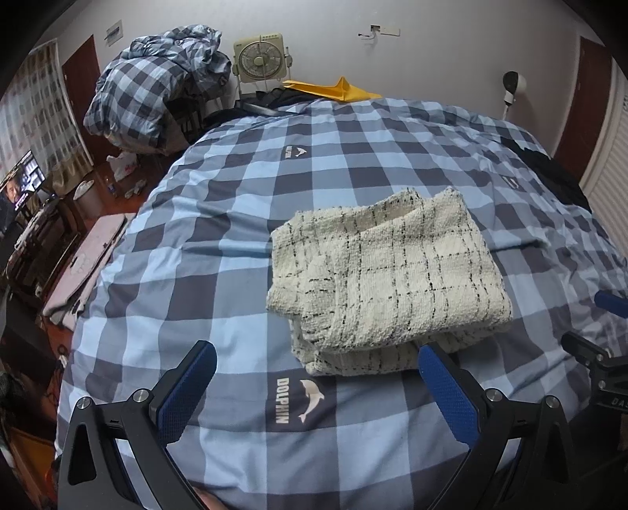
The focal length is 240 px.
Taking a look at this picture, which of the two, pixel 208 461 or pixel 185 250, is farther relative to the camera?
pixel 185 250

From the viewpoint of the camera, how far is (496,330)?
7.87 inches

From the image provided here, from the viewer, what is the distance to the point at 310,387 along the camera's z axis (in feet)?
0.803

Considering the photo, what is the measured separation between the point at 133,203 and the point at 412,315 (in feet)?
6.418

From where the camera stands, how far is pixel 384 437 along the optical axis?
20.5cm

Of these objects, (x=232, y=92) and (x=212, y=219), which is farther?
(x=232, y=92)

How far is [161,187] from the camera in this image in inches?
20.60

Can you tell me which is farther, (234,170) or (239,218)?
(234,170)

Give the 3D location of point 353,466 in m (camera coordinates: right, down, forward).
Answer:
(0.036, 0.204, 0.189)

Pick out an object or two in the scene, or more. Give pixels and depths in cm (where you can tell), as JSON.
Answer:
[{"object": "cream knitted garment", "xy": [392, 270], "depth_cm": 22.5}, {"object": "checked bed cover", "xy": [220, 243], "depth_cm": 37.2}, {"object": "fan", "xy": [258, 59]}, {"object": "printed dolphin logo", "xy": [313, 396], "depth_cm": 23.9}]

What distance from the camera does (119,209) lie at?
1342mm

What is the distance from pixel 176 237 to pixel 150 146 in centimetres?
113.9

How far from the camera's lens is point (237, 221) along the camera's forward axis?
406 mm

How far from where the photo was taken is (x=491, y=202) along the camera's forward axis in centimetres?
42.1

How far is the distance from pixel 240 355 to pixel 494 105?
2689mm

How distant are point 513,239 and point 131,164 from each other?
9.273 feet

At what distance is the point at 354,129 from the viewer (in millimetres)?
643

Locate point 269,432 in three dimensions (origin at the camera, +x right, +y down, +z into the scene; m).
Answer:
(-0.053, 0.176, 0.215)
